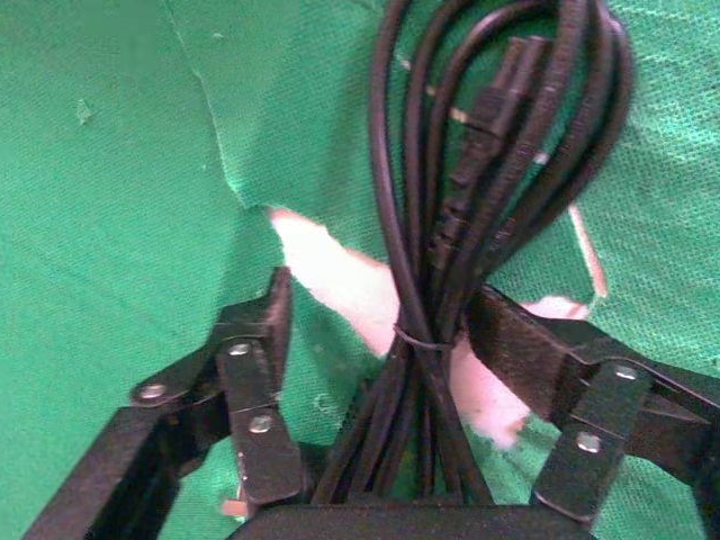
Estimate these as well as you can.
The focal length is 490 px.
Q: What is the distance between the camera and the spot at x=672, y=141 (m)? Round it.
A: It's roughly 0.12 m from the lens.
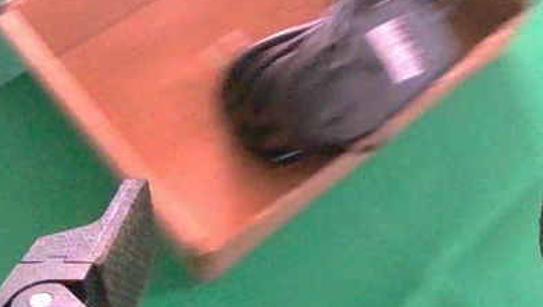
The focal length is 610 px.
Q: What is the distance between the camera and the box @ x=136, y=88 (m)? Round it.
A: It's roughly 0.37 m from the lens.
